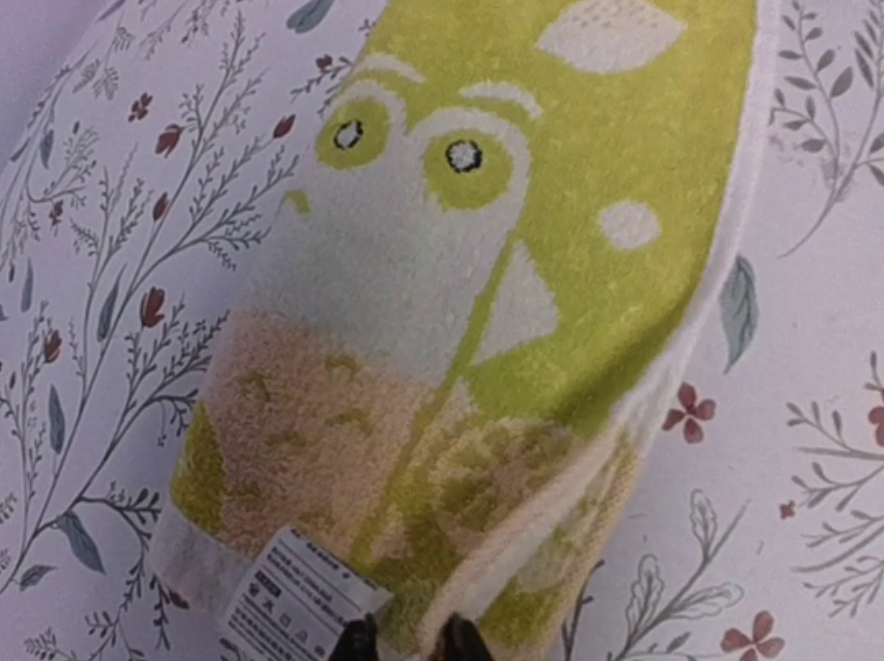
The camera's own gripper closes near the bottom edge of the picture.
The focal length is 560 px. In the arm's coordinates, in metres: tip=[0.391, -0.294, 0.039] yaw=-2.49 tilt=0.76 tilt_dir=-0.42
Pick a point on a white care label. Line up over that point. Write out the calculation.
White care label: at (298, 596)
Where the gripper would land: (467, 604)
Offset right in the picture ~ -0.049 m
Offset up in the picture ~ -0.003 m
Picture right, in the arm's axes = (cos(yaw), sin(yaw)) = (cos(-2.49), sin(-2.49)) = (-0.795, -0.606)
Picture up, in the arm's axes = (-sin(yaw), cos(yaw)) = (0.606, -0.795)
Move = offset right * picture right + offset up * picture up = -0.049 * (-0.795, -0.606) + (-0.003) * (0.606, -0.795) = (0.037, 0.032) m
New position = tip + move = (0.391, -0.294) + (0.037, 0.032) = (0.428, -0.262) m
Distance to move = sqrt(0.037**2 + 0.032**2) = 0.049 m
Lined up already (within 0.02 m)? 0.049 >= 0.02, so no
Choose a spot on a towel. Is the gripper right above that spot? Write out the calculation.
Towel: at (476, 291)
Where the gripper would land: (467, 604)
Offset right in the picture ~ 0.006 m
Offset up in the picture ~ 0.074 m
Picture right, in the arm's axes = (cos(yaw), sin(yaw)) = (cos(-2.49), sin(-2.49)) = (-0.795, -0.606)
Picture up, in the arm's axes = (-sin(yaw), cos(yaw)) = (0.606, -0.795)
Move = offset right * picture right + offset up * picture up = 0.006 * (-0.795, -0.606) + 0.074 * (0.606, -0.795) = (0.040, -0.062) m
New position = tip + move = (0.391, -0.294) + (0.040, -0.062) = (0.431, -0.356) m
Distance to move = sqrt(0.040**2 + (-0.062)**2) = 0.074 m
Lined up (within 0.02 m)? 0.074 >= 0.02, so no
